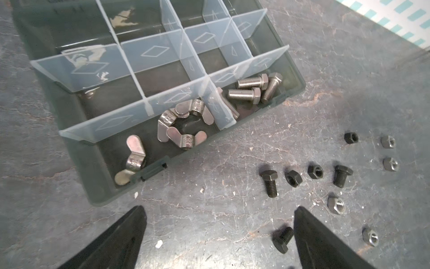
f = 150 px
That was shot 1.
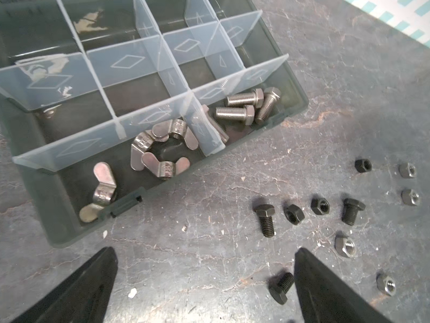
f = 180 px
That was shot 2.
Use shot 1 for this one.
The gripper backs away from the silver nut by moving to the left.
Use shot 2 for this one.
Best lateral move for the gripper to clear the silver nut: left.
